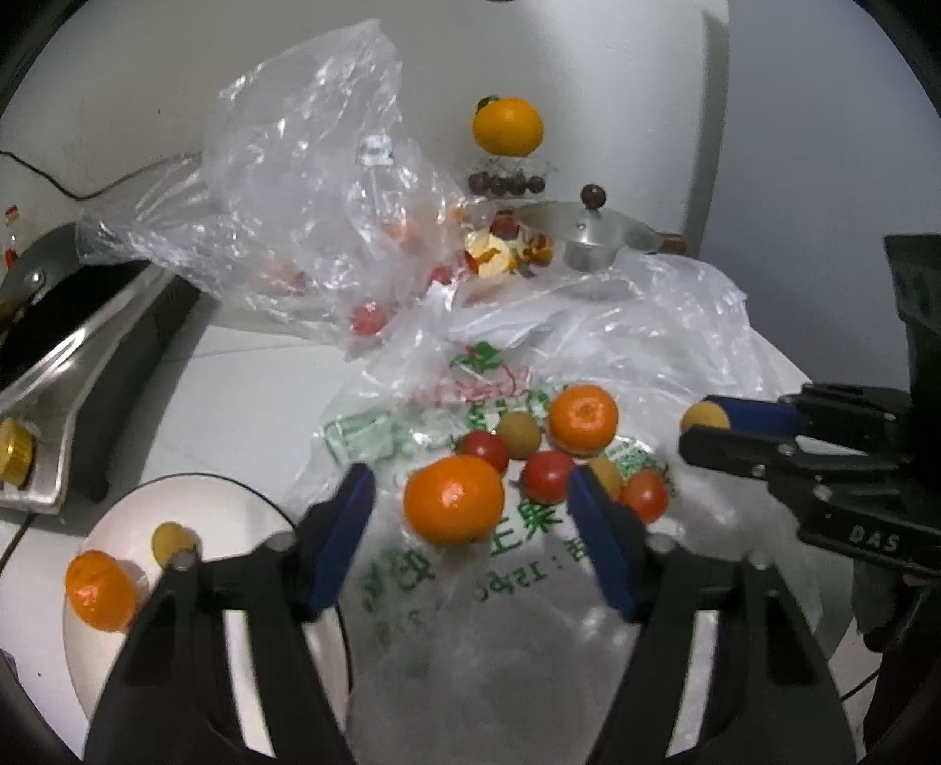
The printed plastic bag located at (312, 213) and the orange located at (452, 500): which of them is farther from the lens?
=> printed plastic bag
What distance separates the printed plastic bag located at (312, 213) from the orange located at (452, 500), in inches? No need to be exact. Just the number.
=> 9
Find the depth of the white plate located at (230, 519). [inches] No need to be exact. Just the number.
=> 5
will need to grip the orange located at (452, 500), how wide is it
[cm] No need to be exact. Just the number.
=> 4
